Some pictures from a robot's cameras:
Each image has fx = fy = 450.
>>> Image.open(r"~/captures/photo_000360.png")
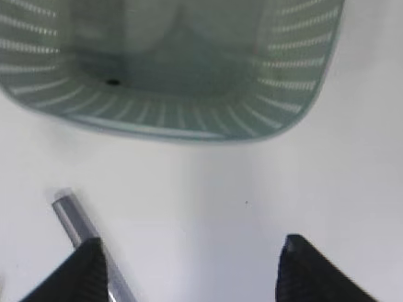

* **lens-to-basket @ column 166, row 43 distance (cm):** 28
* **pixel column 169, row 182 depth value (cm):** 29
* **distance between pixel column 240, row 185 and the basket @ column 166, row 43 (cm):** 10
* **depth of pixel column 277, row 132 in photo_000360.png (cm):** 20
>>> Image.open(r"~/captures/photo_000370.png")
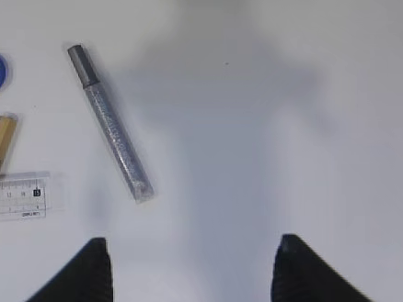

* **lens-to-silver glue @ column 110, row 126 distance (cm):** 34
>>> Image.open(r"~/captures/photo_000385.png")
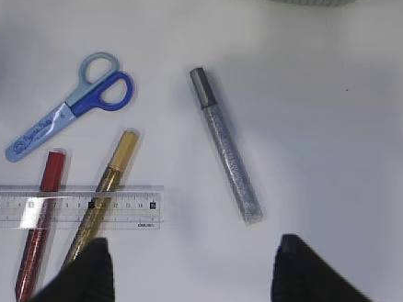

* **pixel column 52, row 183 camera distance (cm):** 37
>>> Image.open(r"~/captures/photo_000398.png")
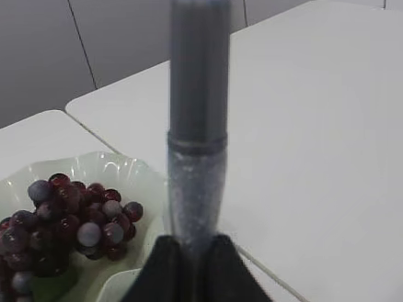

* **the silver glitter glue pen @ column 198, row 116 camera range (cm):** 9
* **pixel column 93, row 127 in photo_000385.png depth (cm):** 38
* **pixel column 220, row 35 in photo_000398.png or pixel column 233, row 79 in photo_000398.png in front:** pixel column 220, row 35 in photo_000398.png
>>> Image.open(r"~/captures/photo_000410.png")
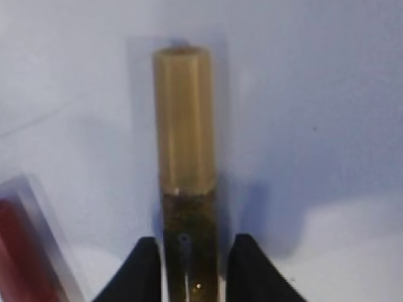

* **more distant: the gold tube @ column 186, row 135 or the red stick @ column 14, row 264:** red stick
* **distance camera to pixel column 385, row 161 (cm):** 11
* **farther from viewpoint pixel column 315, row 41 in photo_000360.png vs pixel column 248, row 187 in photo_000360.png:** pixel column 248, row 187 in photo_000360.png
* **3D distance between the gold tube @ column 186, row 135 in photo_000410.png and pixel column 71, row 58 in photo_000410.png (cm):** 3
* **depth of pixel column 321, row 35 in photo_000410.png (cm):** 10
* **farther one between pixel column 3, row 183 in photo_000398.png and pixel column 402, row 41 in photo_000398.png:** pixel column 402, row 41 in photo_000398.png
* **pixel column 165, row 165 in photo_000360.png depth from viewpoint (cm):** 29
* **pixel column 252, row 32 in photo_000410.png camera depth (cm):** 10
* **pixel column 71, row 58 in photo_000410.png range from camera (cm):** 10
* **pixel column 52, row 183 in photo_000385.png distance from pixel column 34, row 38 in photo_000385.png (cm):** 13
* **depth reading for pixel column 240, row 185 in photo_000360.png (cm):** 29
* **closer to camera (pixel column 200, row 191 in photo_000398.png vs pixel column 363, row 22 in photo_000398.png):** pixel column 200, row 191 in photo_000398.png
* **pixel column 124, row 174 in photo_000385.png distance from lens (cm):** 37
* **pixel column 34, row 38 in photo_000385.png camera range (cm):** 39
